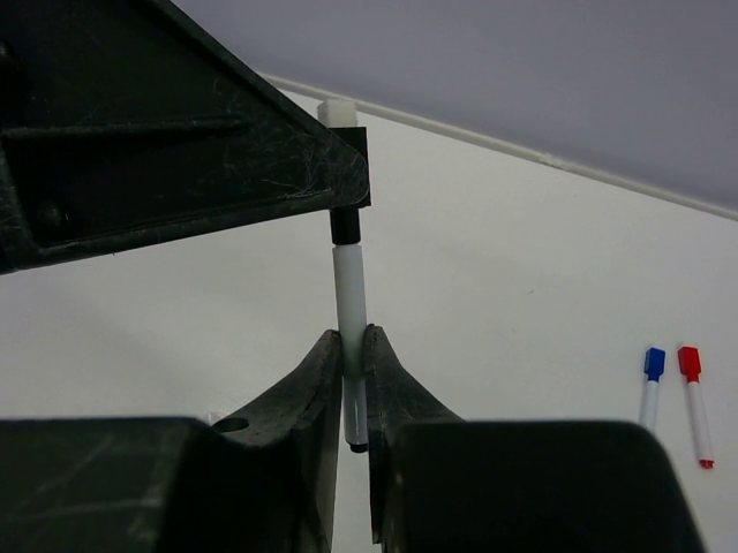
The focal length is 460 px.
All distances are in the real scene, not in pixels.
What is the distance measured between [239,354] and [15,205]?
387 millimetres

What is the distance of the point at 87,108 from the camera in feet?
0.305

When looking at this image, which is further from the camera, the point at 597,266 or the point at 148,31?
the point at 597,266

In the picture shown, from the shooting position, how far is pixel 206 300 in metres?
0.493

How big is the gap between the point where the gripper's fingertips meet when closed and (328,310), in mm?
329

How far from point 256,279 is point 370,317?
0.137 metres

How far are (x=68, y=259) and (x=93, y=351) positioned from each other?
1.468 feet

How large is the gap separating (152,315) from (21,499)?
1.650 ft

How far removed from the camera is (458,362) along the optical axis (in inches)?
17.04

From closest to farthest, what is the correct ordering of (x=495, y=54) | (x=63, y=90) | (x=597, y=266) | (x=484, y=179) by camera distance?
(x=63, y=90)
(x=597, y=266)
(x=495, y=54)
(x=484, y=179)

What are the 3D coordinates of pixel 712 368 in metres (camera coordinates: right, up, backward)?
(0.311, -0.081, -0.411)

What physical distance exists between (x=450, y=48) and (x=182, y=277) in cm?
40.8

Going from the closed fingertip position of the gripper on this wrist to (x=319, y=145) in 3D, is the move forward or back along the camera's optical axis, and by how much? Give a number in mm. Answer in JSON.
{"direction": "back", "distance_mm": 32}

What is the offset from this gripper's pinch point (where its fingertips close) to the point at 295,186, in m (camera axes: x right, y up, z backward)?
(-0.014, 0.043, 0.033)

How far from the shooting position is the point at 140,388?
0.440 m

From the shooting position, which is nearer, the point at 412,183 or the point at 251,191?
the point at 251,191

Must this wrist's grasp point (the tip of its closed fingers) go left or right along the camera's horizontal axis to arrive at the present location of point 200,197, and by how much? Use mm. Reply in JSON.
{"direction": "left", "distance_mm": 35}

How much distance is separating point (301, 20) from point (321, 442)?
25.93 inches

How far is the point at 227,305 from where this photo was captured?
0.487 m

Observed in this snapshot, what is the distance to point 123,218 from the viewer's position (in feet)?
0.324

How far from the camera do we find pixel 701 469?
14.36 inches

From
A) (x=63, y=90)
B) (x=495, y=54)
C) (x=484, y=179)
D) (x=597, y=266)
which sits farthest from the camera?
(x=484, y=179)

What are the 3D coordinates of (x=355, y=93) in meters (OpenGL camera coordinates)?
(-0.023, 0.270, -0.658)

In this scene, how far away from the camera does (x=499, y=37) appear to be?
496 mm

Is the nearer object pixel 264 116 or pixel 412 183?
pixel 264 116

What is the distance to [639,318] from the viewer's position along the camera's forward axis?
44.4cm

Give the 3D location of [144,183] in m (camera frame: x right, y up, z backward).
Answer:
(-0.050, 0.021, -0.100)
